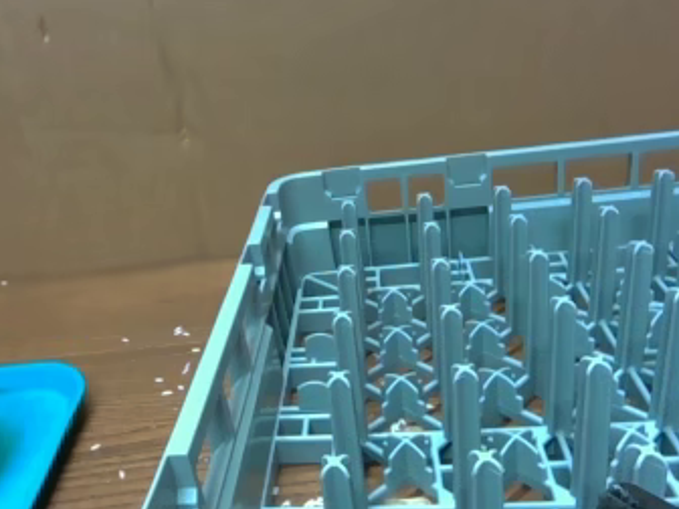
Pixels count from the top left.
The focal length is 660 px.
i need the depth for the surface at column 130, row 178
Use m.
0.607 metres from the camera.
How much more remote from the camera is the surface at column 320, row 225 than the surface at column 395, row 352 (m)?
Approximately 0.087 metres.
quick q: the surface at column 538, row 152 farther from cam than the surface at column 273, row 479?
yes
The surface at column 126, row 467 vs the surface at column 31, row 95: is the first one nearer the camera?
yes
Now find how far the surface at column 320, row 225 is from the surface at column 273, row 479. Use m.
It's about 0.224 metres.
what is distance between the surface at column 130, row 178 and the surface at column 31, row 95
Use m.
Roughly 0.113 metres.
